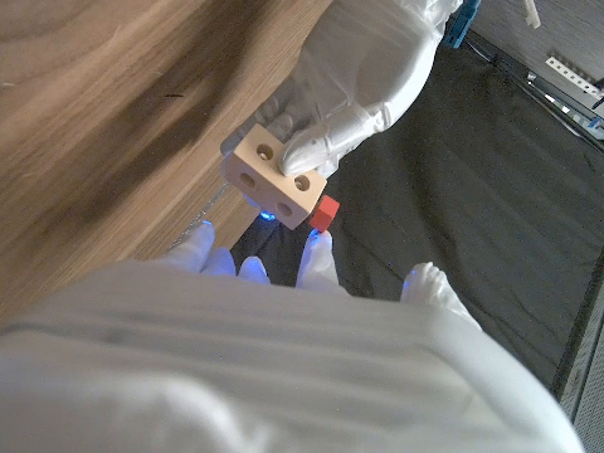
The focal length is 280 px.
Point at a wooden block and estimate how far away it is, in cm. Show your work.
Pixel: (285, 195)
Edges: (237, 147), (312, 210)
Size in pixels = √((312 - 237)² + (210 - 147)²) = 98 px
True size ≈ 6.5 cm
Distance from the camera = focal length · true size / size in pixels = 280 · 6.5 / 98 = 18.6 cm
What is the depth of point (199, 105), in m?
0.265
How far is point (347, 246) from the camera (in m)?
0.710
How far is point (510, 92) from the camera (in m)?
0.904
